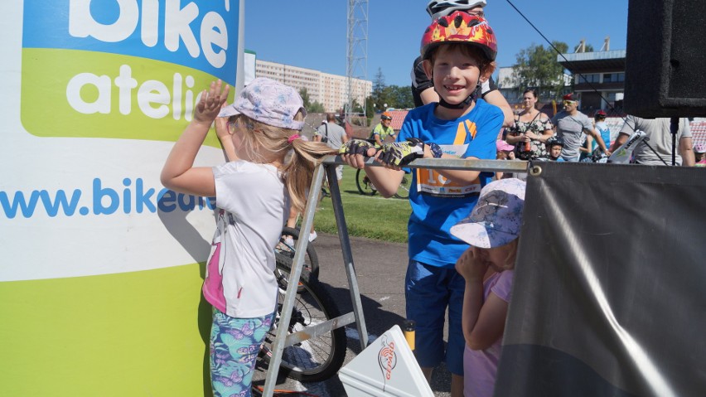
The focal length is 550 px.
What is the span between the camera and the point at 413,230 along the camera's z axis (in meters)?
2.49

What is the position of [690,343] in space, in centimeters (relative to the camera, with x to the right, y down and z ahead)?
(83, 36, 134)

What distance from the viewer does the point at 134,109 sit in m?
2.04

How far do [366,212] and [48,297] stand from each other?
827 centimetres

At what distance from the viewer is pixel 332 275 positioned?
18.8ft

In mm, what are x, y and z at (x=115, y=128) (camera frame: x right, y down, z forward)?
(-873, -256, 2004)

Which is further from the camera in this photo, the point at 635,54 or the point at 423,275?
the point at 423,275

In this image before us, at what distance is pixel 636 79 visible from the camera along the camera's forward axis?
6.43ft

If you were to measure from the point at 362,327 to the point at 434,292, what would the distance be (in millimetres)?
358

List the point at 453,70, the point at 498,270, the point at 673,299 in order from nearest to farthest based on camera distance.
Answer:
1. the point at 673,299
2. the point at 498,270
3. the point at 453,70

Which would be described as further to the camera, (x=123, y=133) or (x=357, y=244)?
(x=357, y=244)

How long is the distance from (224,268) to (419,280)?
86 cm

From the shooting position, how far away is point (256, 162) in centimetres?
223

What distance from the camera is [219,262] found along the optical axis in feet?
7.24

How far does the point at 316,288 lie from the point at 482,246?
162 cm

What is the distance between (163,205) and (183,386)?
0.77 m

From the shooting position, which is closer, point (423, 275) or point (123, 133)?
point (123, 133)

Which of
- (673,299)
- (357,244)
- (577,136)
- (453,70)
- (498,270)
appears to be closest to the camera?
(673,299)

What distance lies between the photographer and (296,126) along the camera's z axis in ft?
7.43

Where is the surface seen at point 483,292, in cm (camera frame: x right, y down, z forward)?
(45, 33, 190)

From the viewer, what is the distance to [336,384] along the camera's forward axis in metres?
3.35

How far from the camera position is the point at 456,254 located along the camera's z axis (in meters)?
2.38

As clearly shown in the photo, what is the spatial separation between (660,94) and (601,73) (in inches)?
2803
